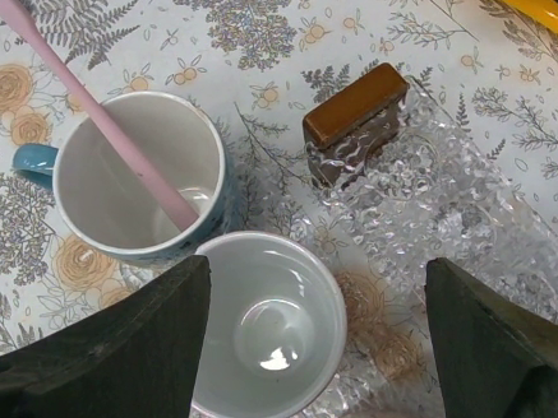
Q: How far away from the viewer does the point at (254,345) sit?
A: 0.337 m.
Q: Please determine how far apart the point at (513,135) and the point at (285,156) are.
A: 0.155 m.
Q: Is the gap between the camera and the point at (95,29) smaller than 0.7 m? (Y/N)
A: Y.
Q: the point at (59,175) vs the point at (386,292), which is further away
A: The point at (386,292).
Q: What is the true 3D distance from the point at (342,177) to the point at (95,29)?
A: 0.224 m.
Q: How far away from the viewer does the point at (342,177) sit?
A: 0.347 m.
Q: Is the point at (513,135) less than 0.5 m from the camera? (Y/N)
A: Y.
